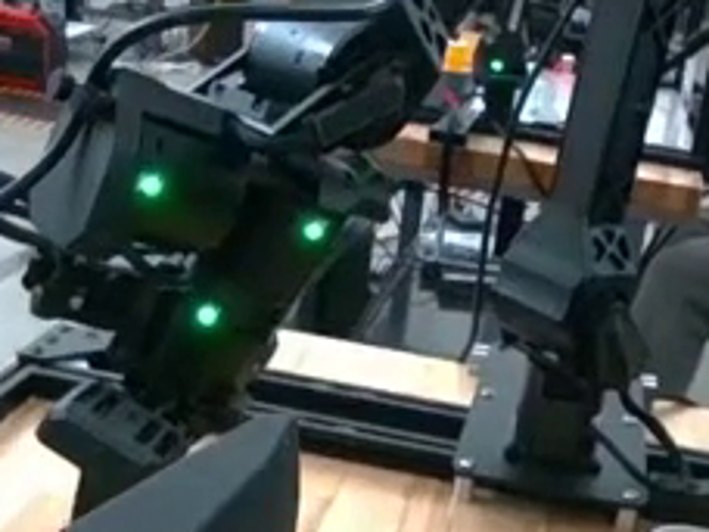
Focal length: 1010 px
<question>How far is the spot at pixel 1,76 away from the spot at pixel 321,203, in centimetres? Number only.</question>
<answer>516.6</answer>
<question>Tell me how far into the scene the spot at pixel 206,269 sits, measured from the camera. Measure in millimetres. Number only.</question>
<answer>421</answer>
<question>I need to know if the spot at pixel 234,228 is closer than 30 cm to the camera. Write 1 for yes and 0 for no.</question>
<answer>0</answer>
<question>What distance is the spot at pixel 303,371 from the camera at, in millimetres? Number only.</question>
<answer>773</answer>
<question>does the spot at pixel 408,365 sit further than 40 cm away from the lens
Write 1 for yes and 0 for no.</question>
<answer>1</answer>
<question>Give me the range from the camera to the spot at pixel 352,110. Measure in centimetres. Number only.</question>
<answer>41.3</answer>
